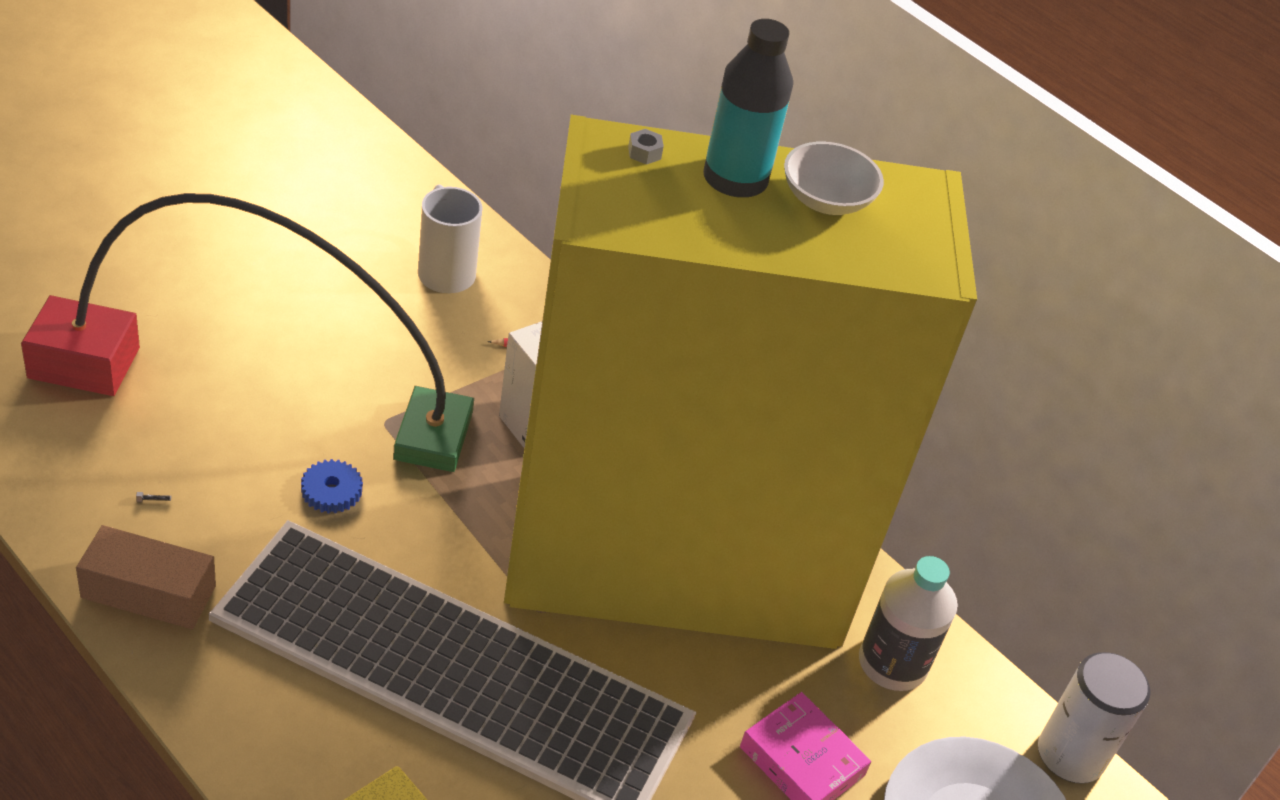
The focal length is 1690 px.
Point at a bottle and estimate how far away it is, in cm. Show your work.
Position in the image: (909, 626)
Endpoints: (876, 607), (944, 637)
Size in the image = √((944 − 876)² + (637 − 607)²) = 74 px
Actual size ≈ 6.8 cm
Distance from the camera = focal length × actual size ÷ size in the image = 1690 × 6.8 ÷ 74 = 155.3 cm
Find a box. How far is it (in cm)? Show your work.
Position in the image: (805, 752)
Endpoints: (775, 783), (834, 724)
Size in the image = √((834 − 775)² + (783 − 724)²) = 83 px
Actual size ≈ 7.9 cm
Distance from the camera = focal length × actual size ÷ size in the image = 1690 × 7.9 ÷ 83 = 160.9 cm
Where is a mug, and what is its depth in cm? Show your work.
Position in the image: (449, 239)
Endpoints: (443, 292), (454, 187)
Size in the image = √((454 − 443)² + (292 − 187)²) = 106 px
Actual size ≈ 11.8 cm
Distance from the camera = focal length × actual size ÷ size in the image = 1690 × 11.8 ÷ 106 = 188.1 cm
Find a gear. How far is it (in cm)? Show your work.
Position in the image: (329, 495)
Endpoints: (301, 486), (362, 486)
Size in the image = 362 − 301 = 61 px
Actual size ≈ 5.9 cm
Distance from the camera = focal length × actual size ÷ size in the image = 1690 × 5.9 ÷ 61 = 163.5 cm
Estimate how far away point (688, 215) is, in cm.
132.6
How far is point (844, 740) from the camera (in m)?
1.526
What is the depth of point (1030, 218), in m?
1.856
